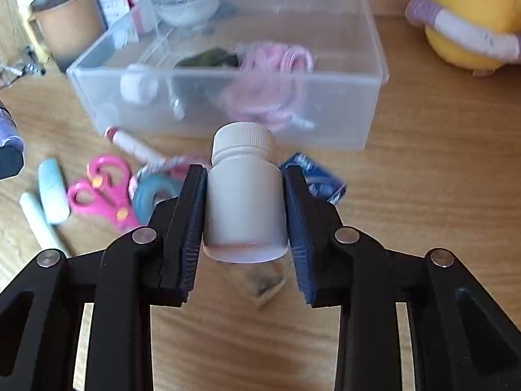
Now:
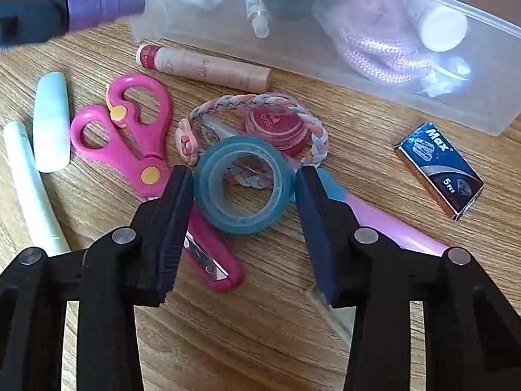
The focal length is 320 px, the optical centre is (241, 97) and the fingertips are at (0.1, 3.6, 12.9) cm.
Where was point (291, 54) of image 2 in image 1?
[204, 124]
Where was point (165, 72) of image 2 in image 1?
[123, 151]
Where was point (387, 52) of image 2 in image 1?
[262, 111]
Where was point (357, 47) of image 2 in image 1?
[241, 113]
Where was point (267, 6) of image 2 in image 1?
[179, 97]
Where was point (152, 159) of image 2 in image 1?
[123, 207]
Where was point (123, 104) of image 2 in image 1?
[99, 176]
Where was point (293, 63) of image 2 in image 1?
[205, 129]
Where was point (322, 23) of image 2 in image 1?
[215, 103]
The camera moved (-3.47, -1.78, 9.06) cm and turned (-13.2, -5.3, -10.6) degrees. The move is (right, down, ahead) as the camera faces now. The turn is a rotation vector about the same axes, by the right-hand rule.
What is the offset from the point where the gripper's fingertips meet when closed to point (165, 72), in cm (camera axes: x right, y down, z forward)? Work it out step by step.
Match in image 1: (123, 151)
Lens distortion: too large to triangulate
Depth ≈ 19.3 cm
Right of the camera = (x - centre x) × depth / focal length = (165 - 241) × 19.3 / 320 = -4.6 cm
Down from the camera = (y - centre y) × depth / focal length = (72 - 97) × 19.3 / 320 = -1.5 cm
Offset = (right, down, depth) - fingertips = (-4.6, -1.5, 19.3) - (0.1, 3.6, 12.9) = (-4.7, -5.1, 6.4) cm
Between the fingers? no
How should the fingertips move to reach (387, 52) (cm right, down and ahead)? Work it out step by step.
Match in image 1: (262, 111)
Lens distortion: too large to triangulate
Depth ≈ 14.3 cm
Right of the camera ≈ 7.1 cm
Down from the camera ≈ -2.2 cm
Offset = (right, down, depth) - fingertips = (7.1, -2.2, 14.3) - (0.1, 3.6, 12.9) = (7.0, -5.8, 1.4) cm
Between the fingers? no
